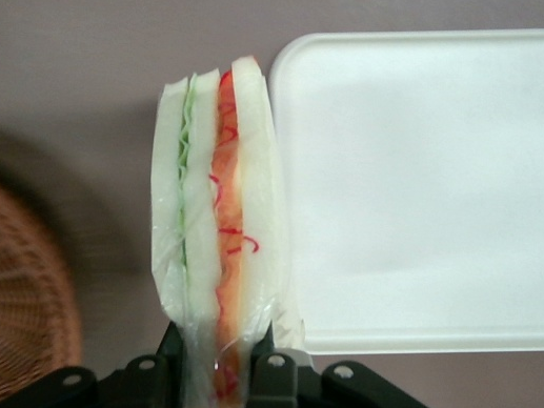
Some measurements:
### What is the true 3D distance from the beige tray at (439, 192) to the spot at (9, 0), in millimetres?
347 mm

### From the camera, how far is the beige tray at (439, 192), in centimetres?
32.4 cm

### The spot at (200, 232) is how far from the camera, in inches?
5.9 in

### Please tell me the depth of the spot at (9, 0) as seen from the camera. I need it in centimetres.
28.3 cm

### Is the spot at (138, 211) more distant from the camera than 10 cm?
yes

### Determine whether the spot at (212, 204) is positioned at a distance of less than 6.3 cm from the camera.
no

